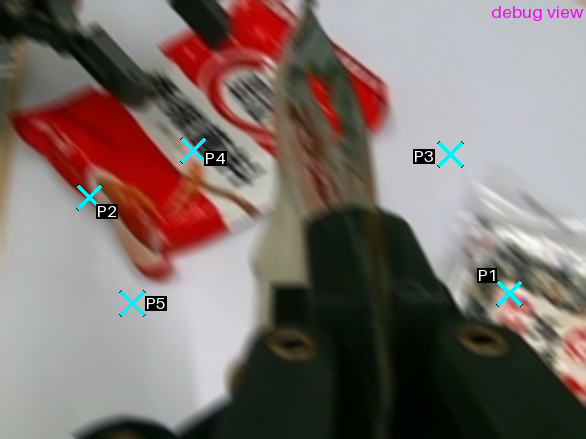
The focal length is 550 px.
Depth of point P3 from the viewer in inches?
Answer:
15.2 inches from the camera.
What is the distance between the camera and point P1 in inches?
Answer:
Approximately 12.4 inches.
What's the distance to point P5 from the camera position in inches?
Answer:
About 12.4 inches.
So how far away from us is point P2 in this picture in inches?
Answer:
Estimated at 13.3 inches.
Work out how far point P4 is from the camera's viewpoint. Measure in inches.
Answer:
14.2 inches or so.
